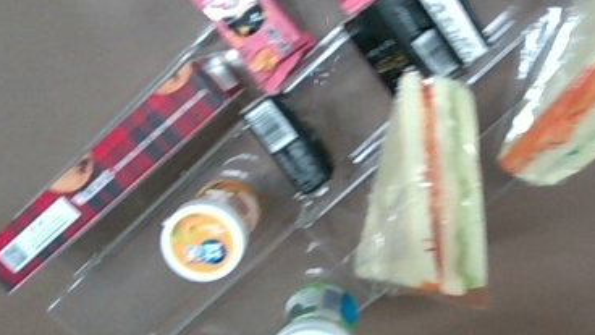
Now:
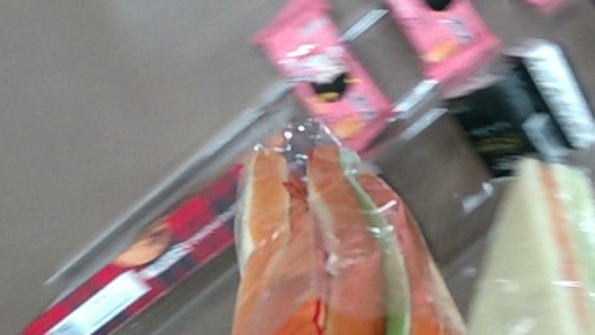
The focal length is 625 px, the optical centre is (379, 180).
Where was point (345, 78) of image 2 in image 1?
[256, 11]
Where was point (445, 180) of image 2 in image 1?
[378, 112]
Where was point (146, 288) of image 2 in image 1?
[78, 213]
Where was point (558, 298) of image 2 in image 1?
[414, 198]
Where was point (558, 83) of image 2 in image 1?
out of view
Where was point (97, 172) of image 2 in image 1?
[54, 116]
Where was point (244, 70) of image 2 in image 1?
[180, 13]
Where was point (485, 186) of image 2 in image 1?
hidden
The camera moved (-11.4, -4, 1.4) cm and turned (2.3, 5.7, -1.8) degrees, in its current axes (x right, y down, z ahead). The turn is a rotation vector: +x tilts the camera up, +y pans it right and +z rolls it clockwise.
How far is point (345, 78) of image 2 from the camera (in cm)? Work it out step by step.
Match in image 1: (256, 11)
Lens distortion: small
With the camera's turn undone = (256, 11) rotated by (-2.3, -5.7, 1.8) degrees = (197, 29)
Shift in x = 197 − 345 = -148 px
Pixels from centre = 197 − 379 = -182 px
Depth = (focal length × move right − pixels from centre × move ahead) ÷ shift = (625 × (-11.4) − (-182) × 1.4) ÷ (-148) = (-7125 − (-254.8)) ÷ (-148) = -6870.2 ÷ (-148) = 46.4 cm
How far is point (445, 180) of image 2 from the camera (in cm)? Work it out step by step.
Match in image 1: (378, 112)
Lens distortion: small
With the camera's turn undone = (378, 112) rotated by (-2.3, -5.7, 1.8) degrees = (317, 136)
Shift in x = 317 − 445 = -128 px
Pixels from centre = 317 − 379 = -62 px
Depth = (focal length × move right − pixels from centre × move ahead) ÷ shift = (625 × (-11.4) − (-62) × 1.4) ÷ (-128) = (-7125 − (-86.8)) ÷ (-128) = -7038.2 ÷ (-128) = 55.0 cm
